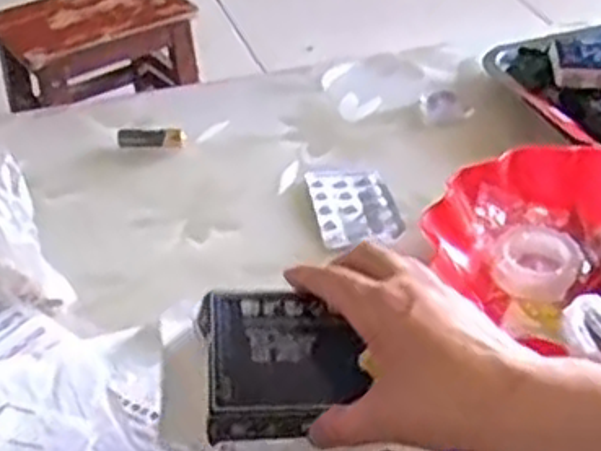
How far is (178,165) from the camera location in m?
0.72

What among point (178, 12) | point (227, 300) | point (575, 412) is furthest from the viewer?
point (178, 12)

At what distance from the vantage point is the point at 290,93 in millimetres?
784

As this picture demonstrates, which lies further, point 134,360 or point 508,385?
point 134,360

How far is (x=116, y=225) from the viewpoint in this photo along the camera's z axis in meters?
0.66

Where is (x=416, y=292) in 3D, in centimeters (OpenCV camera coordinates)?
(5.3, 3.1, 44.5)

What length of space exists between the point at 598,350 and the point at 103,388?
0.873ft

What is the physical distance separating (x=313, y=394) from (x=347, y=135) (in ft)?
1.03

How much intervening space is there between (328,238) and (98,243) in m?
0.15

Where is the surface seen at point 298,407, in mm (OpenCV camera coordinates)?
(-1, 87, 470)

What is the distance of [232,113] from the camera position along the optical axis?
0.78 meters

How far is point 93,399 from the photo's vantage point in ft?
1.76

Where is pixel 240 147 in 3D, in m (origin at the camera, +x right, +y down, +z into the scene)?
(-0.045, -0.059, 0.738)

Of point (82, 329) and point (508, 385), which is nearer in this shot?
point (508, 385)

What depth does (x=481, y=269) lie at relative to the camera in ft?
2.01

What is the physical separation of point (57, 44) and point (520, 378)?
113.8cm

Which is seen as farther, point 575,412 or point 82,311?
point 82,311

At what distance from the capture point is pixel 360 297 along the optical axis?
45.6cm

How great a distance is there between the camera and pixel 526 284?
1.945 ft

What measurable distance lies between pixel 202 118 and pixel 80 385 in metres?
0.28

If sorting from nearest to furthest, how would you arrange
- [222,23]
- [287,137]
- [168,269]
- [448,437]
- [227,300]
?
[448,437] → [227,300] → [168,269] → [287,137] → [222,23]

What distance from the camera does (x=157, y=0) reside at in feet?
4.74

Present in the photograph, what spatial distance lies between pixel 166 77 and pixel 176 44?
11.8cm
